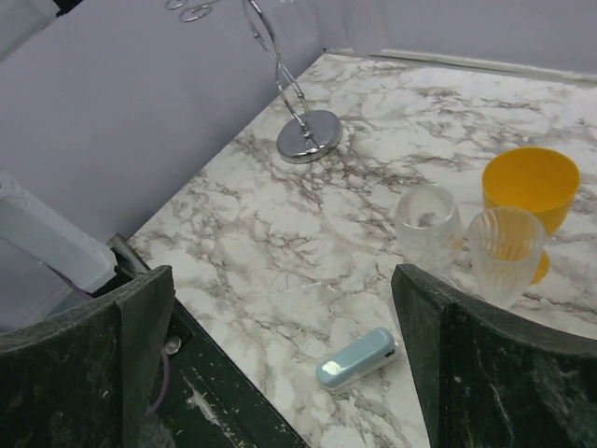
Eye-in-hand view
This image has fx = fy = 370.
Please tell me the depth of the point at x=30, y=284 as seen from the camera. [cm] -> 76.6 cm
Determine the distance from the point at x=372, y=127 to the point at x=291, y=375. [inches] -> 19.4 in
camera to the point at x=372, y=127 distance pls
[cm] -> 73.7 cm
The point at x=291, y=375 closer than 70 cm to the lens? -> Yep
